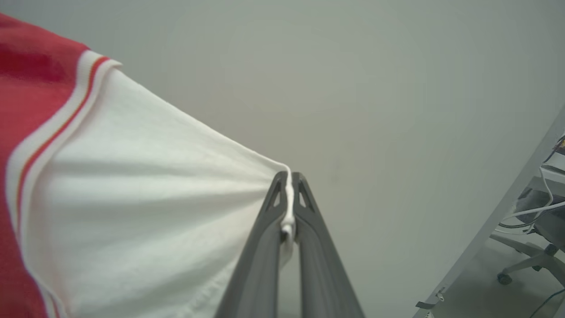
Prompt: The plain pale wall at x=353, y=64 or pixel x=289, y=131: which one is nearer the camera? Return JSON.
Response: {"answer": "plain pale wall at x=353, y=64"}

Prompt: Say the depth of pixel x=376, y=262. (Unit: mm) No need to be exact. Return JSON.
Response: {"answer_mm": 415}

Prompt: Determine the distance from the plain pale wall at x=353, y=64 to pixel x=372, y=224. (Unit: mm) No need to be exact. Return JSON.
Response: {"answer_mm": 268}

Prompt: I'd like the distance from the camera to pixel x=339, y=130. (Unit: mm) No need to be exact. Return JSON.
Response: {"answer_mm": 344}

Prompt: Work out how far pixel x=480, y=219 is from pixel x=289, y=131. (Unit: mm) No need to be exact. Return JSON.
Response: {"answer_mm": 342}

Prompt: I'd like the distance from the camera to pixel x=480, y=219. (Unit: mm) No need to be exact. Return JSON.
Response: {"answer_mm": 349}

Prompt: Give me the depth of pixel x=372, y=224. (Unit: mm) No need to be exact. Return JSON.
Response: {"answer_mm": 388}

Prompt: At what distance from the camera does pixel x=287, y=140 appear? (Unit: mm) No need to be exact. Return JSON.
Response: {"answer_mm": 366}

